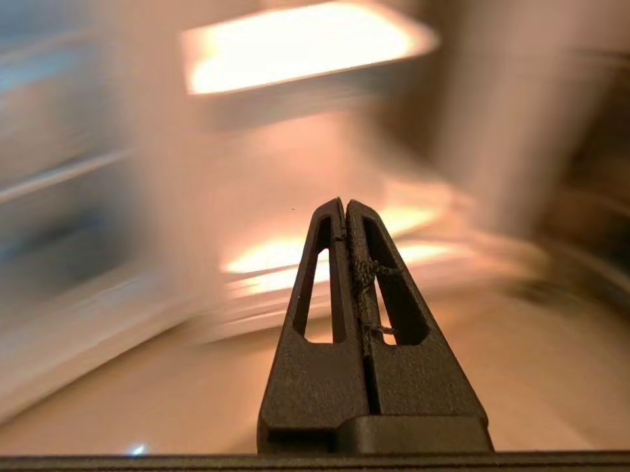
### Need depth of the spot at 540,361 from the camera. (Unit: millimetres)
Somewhere near 536 millimetres.

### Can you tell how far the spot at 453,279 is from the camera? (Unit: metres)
Roughly 0.628 metres from the viewpoint.

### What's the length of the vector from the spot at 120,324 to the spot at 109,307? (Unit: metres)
roughly 0.027 metres

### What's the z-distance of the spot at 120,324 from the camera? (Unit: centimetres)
Its depth is about 47.7 centimetres.

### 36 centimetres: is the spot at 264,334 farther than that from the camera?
yep

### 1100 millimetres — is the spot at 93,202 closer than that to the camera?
yep

